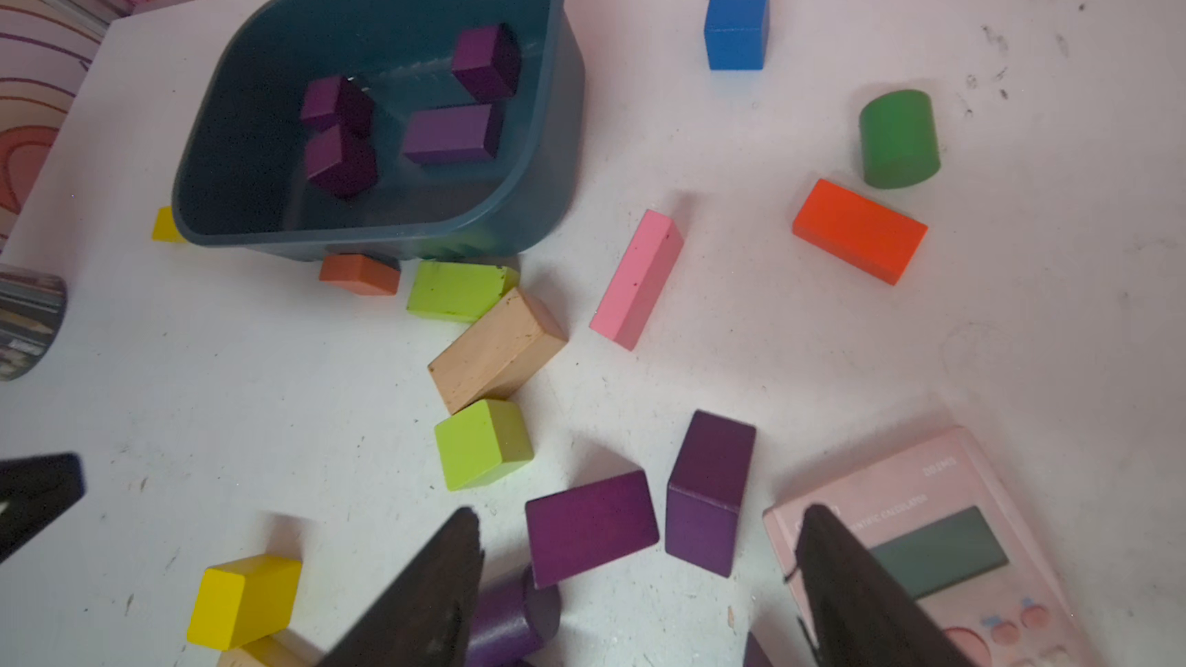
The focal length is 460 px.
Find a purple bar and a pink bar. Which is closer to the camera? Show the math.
Purple bar: at (588, 524), depth ≈ 19.5 cm
Pink bar: at (634, 289), depth ≈ 21.5 cm
Depths: 19.5 < 21.5
Closer to the camera: purple bar
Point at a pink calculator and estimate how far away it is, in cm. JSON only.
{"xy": [928, 509], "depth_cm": 17.0}
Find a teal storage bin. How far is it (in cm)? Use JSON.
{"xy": [373, 25], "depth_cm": 31.2}
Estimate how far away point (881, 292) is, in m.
0.212
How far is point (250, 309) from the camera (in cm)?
32.5
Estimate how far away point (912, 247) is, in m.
0.202
